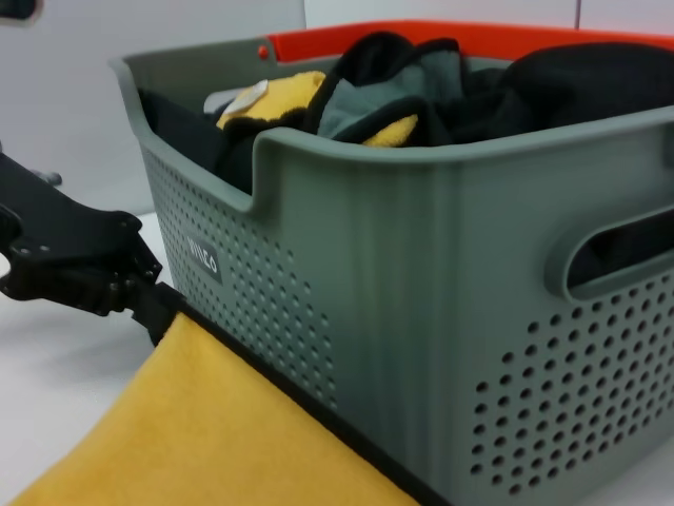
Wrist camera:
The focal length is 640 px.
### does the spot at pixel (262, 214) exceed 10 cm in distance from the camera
Yes

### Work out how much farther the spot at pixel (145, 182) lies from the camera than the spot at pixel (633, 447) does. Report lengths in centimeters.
About 37.2 cm

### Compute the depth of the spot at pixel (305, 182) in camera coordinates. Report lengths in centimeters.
About 21.8 cm

